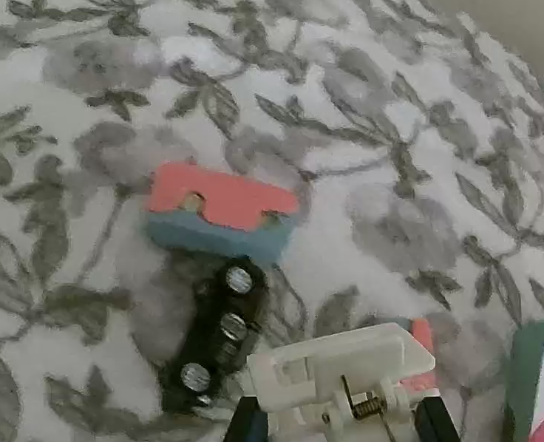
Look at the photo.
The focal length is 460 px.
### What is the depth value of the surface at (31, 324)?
18.1 cm

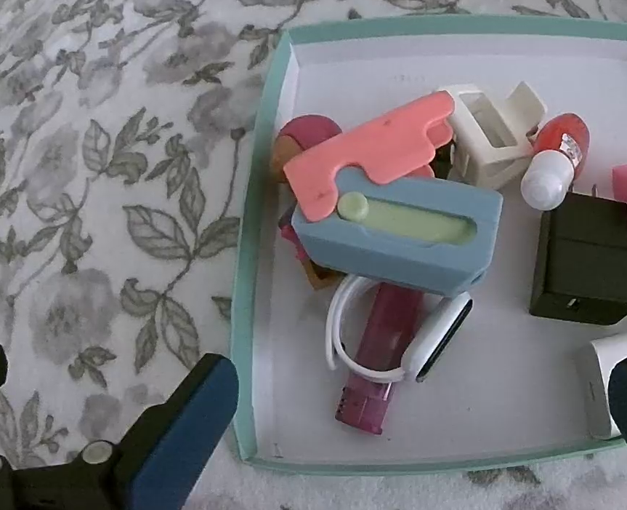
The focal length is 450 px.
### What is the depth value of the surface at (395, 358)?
17.5 cm

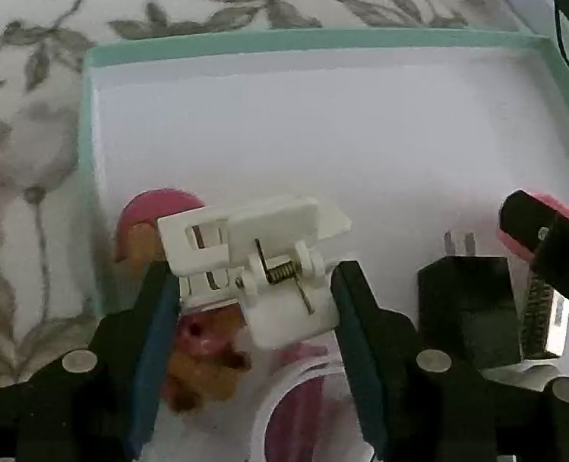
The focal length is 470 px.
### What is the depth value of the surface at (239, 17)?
23.4 cm

